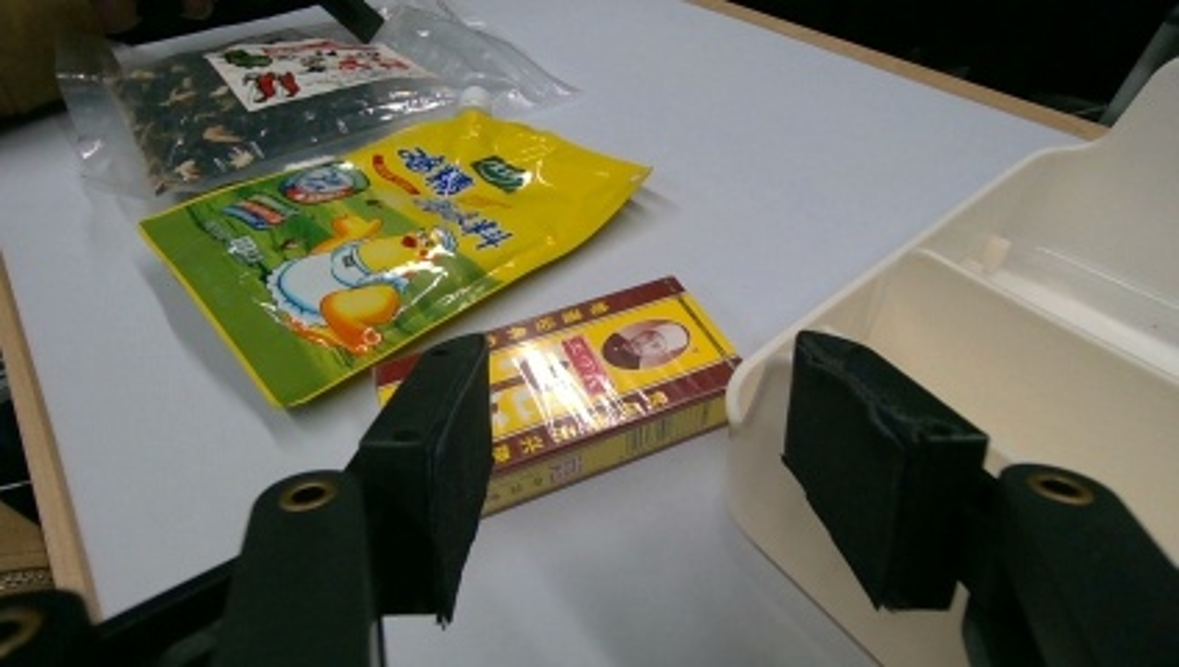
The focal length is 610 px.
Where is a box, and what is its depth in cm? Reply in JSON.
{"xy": [596, 404], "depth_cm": 19.9}
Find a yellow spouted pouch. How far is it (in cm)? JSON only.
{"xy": [329, 257], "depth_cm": 25.9}
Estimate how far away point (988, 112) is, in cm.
38.0
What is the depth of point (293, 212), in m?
0.278
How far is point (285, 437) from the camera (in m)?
0.221
